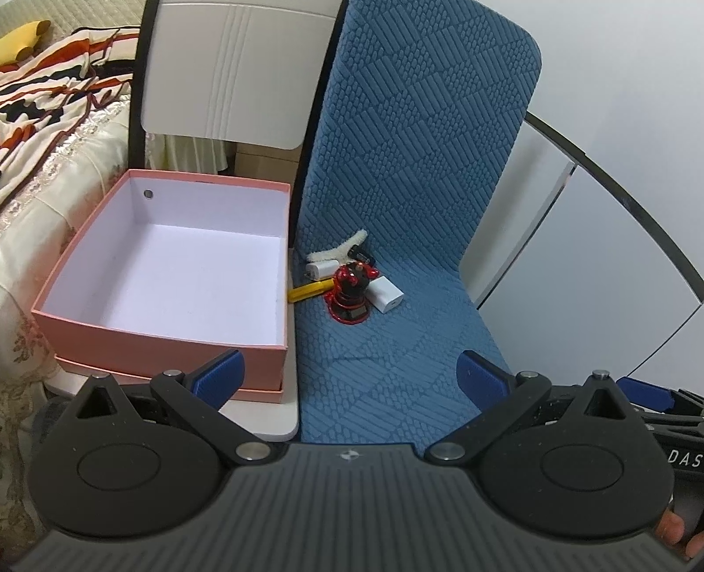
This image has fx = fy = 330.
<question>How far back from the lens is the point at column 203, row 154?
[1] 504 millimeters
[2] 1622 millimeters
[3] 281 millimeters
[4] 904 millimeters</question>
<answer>[4]</answer>
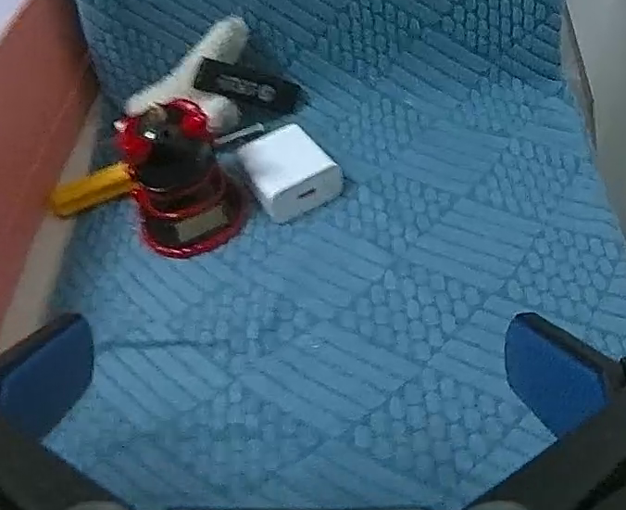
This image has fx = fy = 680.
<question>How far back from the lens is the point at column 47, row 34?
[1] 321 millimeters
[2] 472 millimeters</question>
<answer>[2]</answer>
